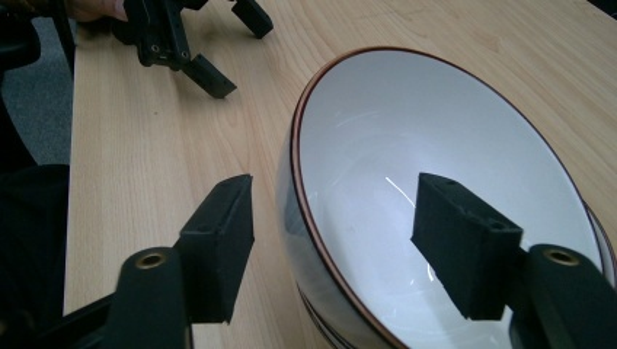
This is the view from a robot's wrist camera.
Of the spot at (255, 108) and the spot at (181, 179), the camera is farther from the spot at (255, 108).
Of the spot at (533, 112) and the spot at (422, 69), the camera is farther from the spot at (533, 112).
Of the spot at (170, 39) and the spot at (283, 95), the camera is farther from the spot at (283, 95).
The spot at (210, 284) is at a depth of 7.0 centimeters.
